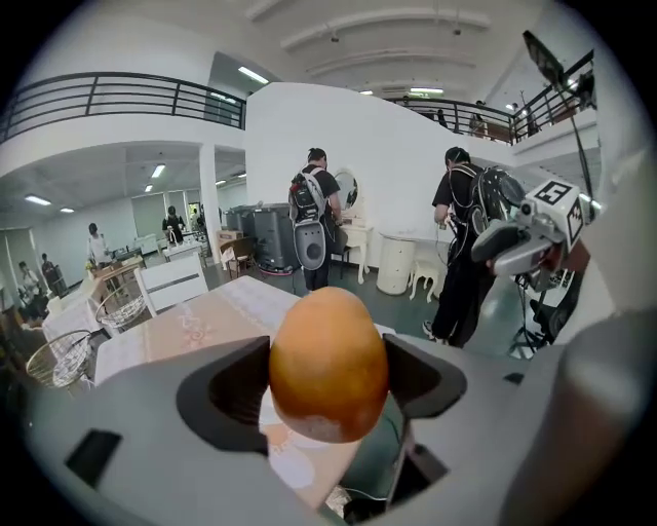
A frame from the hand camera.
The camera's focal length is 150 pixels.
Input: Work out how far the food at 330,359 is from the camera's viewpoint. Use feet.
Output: 0.2
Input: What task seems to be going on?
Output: Gripping a round orange-brown object
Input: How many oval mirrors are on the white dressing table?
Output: There is one oval mirror.
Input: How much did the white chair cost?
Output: I can't tell the chair's price from the photo.
